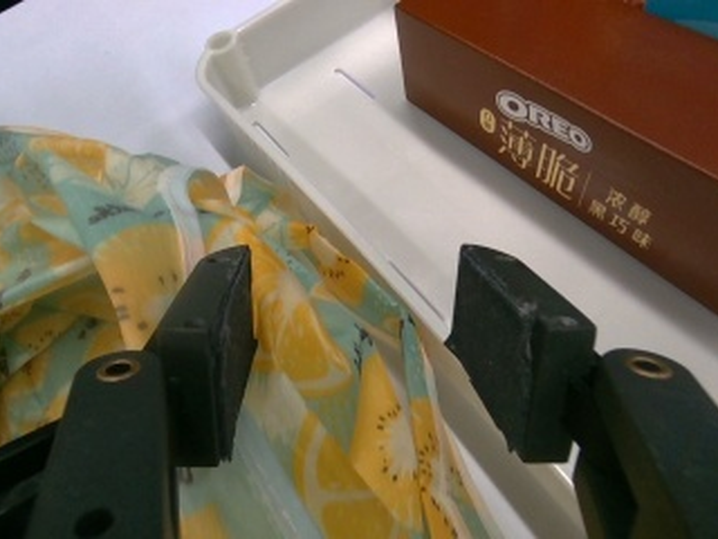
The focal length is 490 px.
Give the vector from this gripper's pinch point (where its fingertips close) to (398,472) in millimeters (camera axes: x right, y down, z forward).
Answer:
(8, 44, 10)

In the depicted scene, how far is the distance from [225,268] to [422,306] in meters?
0.081

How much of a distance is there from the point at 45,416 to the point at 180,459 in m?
0.167

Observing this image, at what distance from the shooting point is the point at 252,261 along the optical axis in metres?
0.097

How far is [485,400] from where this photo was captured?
93 mm

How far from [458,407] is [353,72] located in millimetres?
186

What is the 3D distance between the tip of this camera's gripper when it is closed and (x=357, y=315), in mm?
59

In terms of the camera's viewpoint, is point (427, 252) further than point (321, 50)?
No

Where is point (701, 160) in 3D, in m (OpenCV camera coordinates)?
(0.096, -0.031, 0.143)

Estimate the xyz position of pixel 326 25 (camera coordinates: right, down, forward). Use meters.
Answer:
(-0.019, -0.136, 0.271)

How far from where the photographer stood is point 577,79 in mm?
165

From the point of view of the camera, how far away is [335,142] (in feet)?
0.797

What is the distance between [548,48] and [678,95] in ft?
0.145

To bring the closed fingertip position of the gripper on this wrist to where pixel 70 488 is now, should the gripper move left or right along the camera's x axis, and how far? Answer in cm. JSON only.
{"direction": "left", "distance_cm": 3.0}

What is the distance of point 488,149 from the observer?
0.711ft

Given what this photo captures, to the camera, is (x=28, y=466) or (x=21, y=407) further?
(x=21, y=407)

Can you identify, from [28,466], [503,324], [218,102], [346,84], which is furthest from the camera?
[346,84]

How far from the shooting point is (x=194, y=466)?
7.1cm

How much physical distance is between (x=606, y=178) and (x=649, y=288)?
0.148ft

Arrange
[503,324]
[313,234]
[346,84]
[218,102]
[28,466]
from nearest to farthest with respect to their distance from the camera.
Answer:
[28,466]
[503,324]
[313,234]
[218,102]
[346,84]

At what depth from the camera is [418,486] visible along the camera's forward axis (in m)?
0.126

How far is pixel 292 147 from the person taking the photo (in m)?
0.247

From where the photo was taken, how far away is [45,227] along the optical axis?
145mm

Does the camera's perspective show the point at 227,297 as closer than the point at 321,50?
Yes

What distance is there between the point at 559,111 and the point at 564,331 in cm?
11.8

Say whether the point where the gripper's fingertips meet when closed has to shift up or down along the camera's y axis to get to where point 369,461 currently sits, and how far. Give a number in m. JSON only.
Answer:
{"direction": "down", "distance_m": 0.040}

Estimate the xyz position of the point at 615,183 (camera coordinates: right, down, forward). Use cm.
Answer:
(8.6, -2.9, 16.9)
